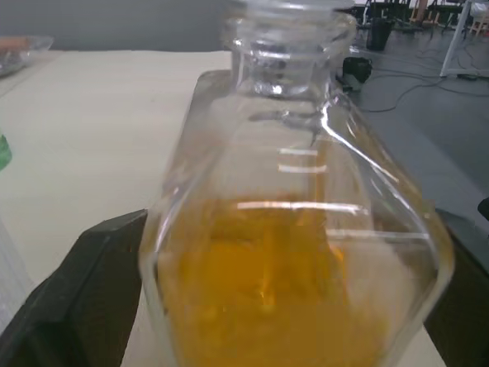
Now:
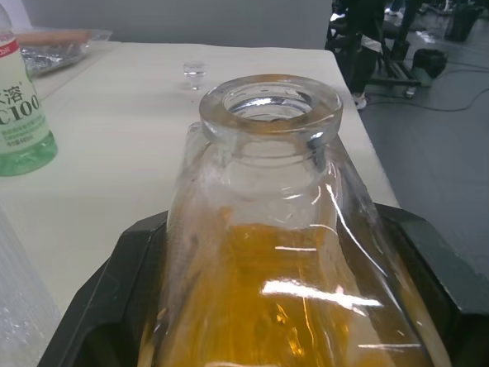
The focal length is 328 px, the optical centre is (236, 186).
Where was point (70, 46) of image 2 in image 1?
[8, 54]
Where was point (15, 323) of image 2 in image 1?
[7, 313]
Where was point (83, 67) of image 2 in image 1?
[25, 75]
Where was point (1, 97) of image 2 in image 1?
out of view
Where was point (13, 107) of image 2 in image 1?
out of view
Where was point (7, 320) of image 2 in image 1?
out of view
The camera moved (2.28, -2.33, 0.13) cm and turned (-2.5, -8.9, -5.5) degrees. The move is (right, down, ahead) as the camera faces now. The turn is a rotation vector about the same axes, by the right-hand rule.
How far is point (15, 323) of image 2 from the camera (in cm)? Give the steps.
Same point in image 1: (7, 313)
Lens distortion: small
Corrected for the turn = (7, 313) rotated by (2.5, 8.9, 5.5) degrees = (69, 269)
Parallax in x = 69 - 15 = 54 px
Pixels from centre = 69 - 236 = -167 px
Depth = (focal length * move right - pixels from centre * move ahead) / parallax = (328 * 2.28 - (-167) * 0.13) / 54 = (747.84 - (-21.71)) / 54 = 769.55 / 54 = 14.3 cm
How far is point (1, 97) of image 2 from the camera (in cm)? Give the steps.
Same point in image 1: out of view, so can't triangulate
Depth: about 24.6 cm
